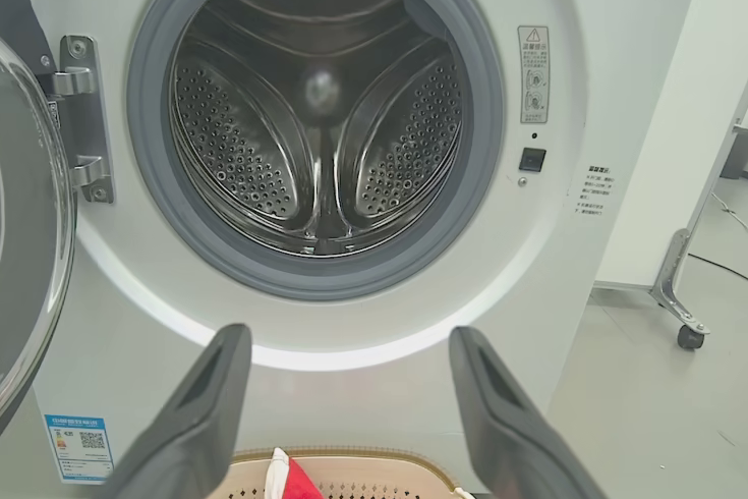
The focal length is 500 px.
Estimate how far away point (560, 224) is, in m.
0.457
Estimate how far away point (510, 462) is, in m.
0.068
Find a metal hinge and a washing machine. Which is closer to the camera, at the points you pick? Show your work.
Metal hinge: at (75, 103), depth: about 39.7 cm
Washing machine: at (283, 111), depth: about 72.0 cm
Depths: 39.7 < 72.0
Closer: metal hinge
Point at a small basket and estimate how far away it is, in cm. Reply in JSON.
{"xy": [392, 488], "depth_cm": 53.0}
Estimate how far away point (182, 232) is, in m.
0.458
